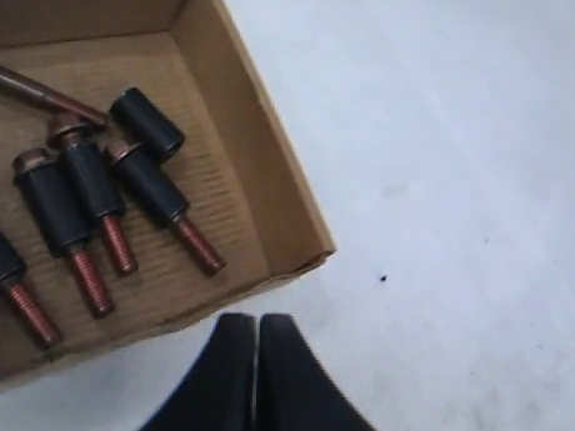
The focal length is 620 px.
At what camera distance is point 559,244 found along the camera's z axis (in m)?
0.390

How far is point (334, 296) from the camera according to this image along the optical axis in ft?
0.994

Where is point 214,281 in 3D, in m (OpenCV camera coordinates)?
(-0.033, 0.030, 0.277)

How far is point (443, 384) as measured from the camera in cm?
31.1

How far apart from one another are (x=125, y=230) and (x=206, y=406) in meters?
0.195

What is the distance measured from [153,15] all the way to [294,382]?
25.5 centimetres

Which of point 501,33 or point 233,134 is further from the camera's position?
point 501,33

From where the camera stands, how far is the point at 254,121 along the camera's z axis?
28.3cm

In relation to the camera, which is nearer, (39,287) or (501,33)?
(39,287)

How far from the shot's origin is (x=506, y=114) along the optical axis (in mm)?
420

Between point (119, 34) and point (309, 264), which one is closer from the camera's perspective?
point (309, 264)

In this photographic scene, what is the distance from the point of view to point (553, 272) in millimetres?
377

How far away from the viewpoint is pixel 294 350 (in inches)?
3.92

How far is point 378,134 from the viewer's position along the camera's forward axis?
14.18 inches

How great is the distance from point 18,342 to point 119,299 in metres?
0.042

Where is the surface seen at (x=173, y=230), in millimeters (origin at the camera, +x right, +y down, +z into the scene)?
(-51, 7, 271)

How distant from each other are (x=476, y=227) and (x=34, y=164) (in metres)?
0.245

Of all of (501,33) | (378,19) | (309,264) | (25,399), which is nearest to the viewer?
(25,399)

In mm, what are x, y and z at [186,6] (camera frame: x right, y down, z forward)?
(-50, -103, 300)

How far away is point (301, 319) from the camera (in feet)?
0.952

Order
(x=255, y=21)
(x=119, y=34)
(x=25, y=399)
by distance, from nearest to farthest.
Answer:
(x=25, y=399)
(x=119, y=34)
(x=255, y=21)

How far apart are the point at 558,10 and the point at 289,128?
0.967ft

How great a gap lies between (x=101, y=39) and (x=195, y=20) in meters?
0.047
